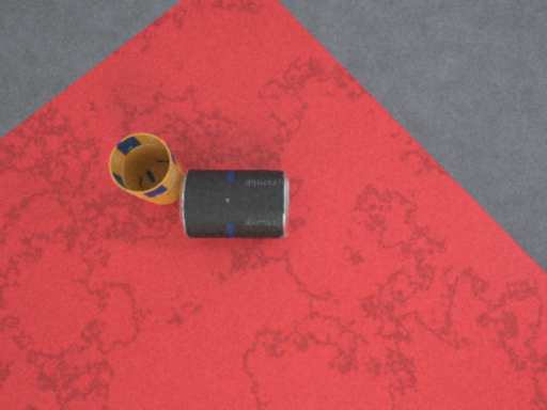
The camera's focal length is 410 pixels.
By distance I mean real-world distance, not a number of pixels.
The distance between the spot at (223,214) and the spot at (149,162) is 5.1 in.
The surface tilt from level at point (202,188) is 15°.
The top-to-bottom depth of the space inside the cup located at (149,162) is 3.4 in.
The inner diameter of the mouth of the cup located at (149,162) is 2.3 in.
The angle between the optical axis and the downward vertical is 10°.
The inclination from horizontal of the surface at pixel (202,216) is 30°.
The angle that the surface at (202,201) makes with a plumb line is 84°.
